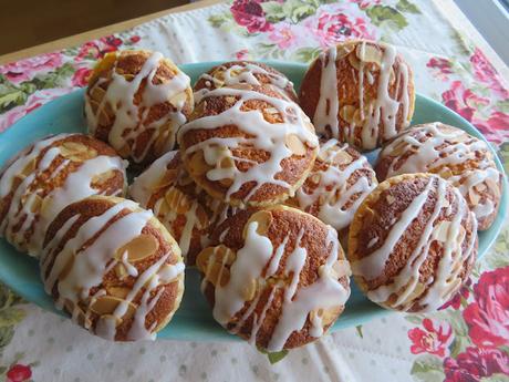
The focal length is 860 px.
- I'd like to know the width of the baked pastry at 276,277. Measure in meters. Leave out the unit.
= 0.074
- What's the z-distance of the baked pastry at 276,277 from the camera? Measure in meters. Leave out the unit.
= 0.407
